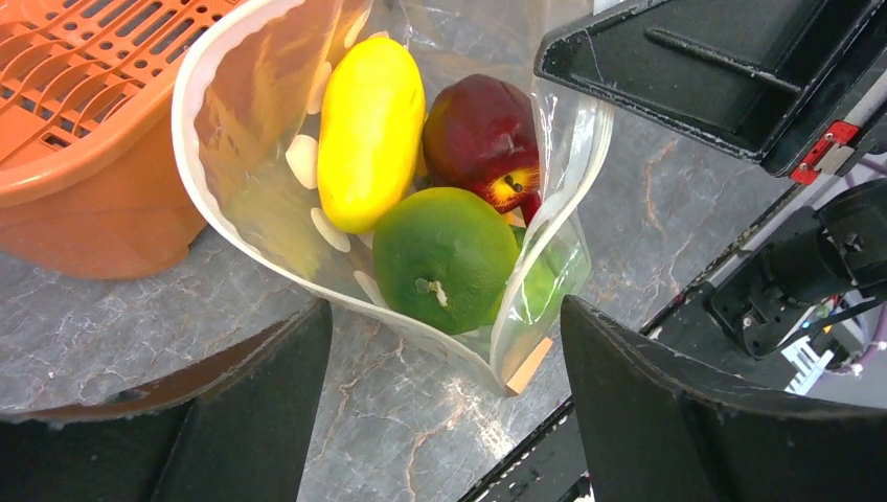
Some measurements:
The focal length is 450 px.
Aligning the TCP with the yellow pepper at pixel column 371, row 131 requires a shift to the left.
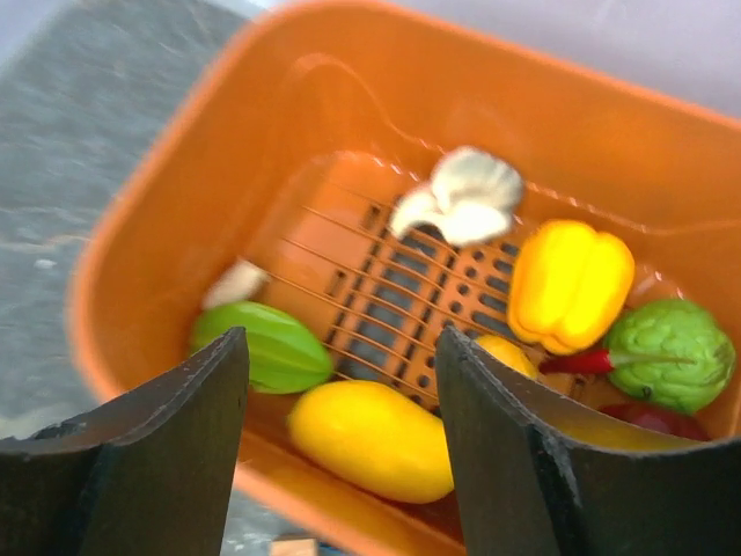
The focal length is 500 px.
Aligning the TCP with the orange basket at pixel column 148, row 232 requires a shift to the left.
